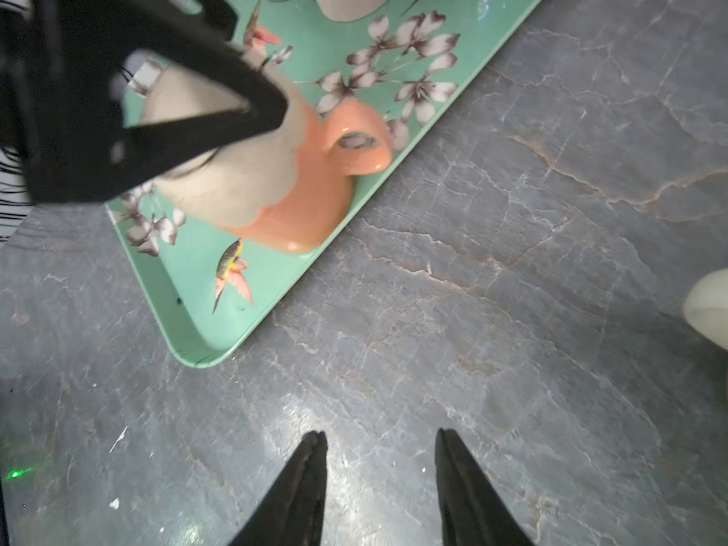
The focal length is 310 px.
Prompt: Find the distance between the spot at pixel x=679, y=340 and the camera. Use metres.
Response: 0.134 m.

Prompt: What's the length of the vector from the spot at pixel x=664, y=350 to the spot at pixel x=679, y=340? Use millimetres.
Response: 7 mm.

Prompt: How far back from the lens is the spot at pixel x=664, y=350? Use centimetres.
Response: 13.5 cm.

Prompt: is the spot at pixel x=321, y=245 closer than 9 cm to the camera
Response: No.

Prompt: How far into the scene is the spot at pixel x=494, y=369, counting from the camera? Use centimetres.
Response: 16.3 cm.

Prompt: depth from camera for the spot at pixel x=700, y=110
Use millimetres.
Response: 146 mm.

